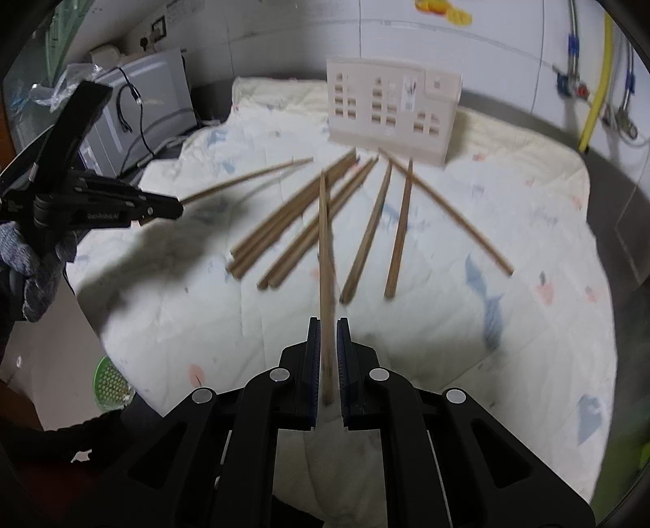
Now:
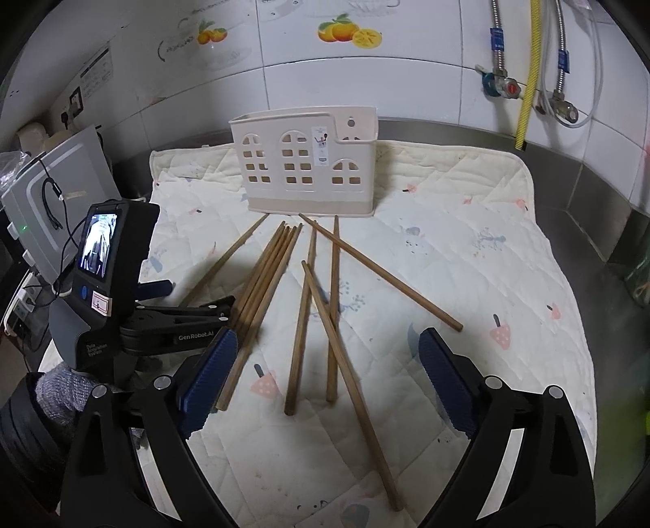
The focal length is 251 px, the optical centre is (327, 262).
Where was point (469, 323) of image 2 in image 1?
[519, 273]
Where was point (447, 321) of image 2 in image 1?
[501, 262]
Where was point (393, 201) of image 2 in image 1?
[463, 162]
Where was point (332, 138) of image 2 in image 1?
[421, 90]
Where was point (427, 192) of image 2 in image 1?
[494, 164]
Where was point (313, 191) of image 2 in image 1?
[394, 133]
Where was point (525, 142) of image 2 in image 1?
[588, 147]
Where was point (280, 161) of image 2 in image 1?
[368, 100]
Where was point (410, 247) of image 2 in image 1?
[475, 199]
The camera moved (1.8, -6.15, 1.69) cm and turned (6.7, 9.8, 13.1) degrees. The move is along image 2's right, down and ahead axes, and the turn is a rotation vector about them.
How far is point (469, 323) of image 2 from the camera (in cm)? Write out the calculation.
Same point in image 1: (519, 273)
Lens distortion: too large to triangulate
Estimated depth ≈ 19.9 cm
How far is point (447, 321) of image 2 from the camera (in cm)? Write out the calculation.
Same point in image 1: (501, 262)
Lens distortion: too large to triangulate
Estimated depth ≈ 20.2 cm
